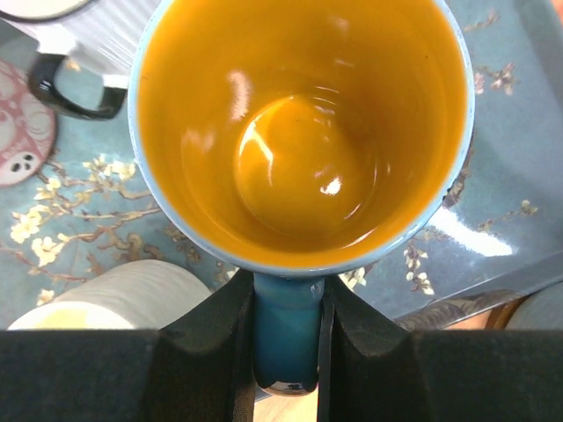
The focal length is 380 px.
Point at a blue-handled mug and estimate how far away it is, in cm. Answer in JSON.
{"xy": [302, 109], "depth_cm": 13.8}
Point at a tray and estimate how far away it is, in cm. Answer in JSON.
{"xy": [532, 221], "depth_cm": 23.8}
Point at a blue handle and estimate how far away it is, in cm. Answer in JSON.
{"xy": [288, 296], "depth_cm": 10.4}
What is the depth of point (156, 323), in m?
0.18
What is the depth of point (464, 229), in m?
0.24
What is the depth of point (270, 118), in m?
0.14
